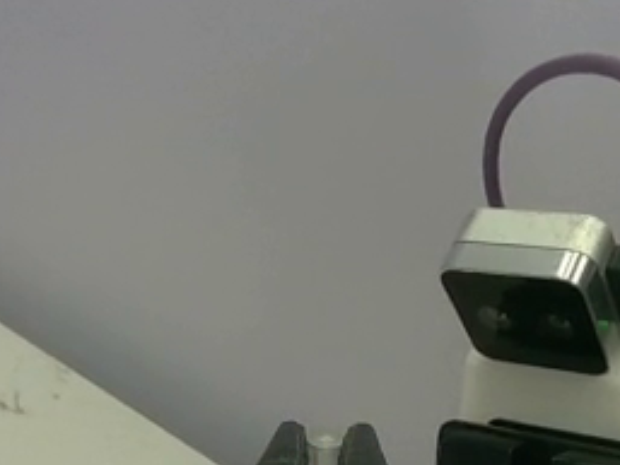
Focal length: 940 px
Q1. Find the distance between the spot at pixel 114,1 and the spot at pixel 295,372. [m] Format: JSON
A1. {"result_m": 0.369}

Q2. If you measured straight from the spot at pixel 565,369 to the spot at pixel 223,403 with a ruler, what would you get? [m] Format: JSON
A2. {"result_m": 0.663}

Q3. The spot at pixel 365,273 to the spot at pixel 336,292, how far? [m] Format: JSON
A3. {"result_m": 0.033}

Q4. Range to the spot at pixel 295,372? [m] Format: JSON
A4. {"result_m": 0.852}

